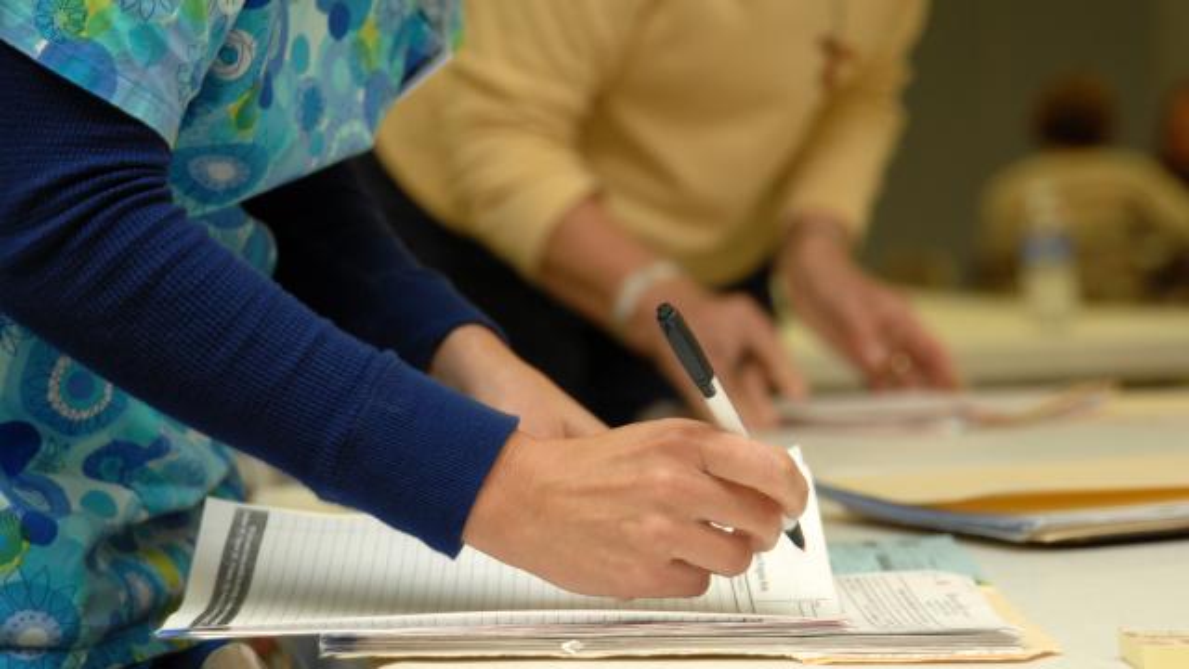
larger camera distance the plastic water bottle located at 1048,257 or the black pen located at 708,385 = plastic water bottle
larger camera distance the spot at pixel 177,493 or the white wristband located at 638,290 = white wristband located at 638,290
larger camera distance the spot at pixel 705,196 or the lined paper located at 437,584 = spot at pixel 705,196
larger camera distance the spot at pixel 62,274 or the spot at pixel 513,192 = spot at pixel 513,192
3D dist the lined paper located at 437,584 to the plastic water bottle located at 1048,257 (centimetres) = 199
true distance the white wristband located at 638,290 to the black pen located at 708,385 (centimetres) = 77
